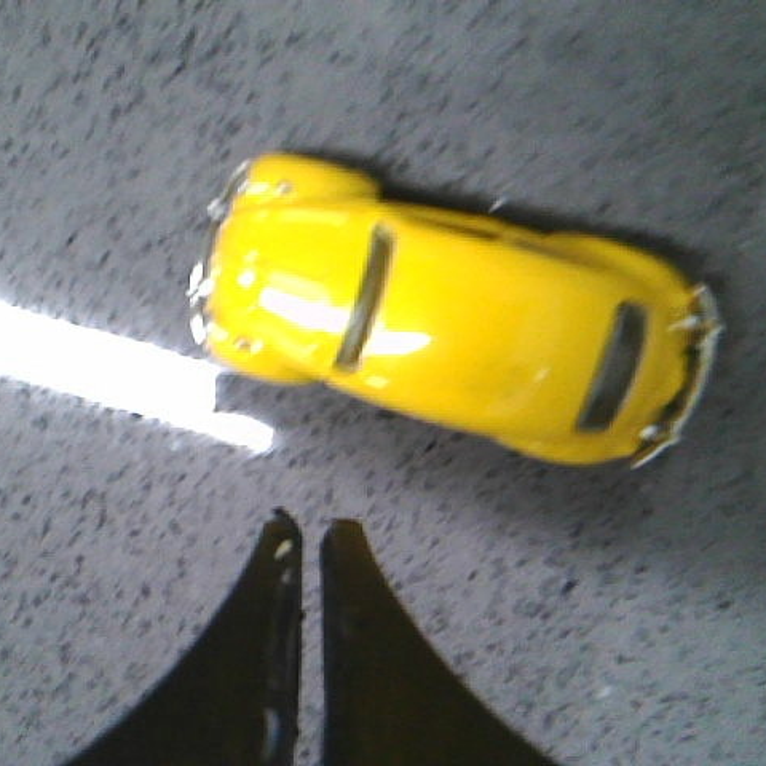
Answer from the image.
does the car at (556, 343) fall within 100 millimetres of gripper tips Yep
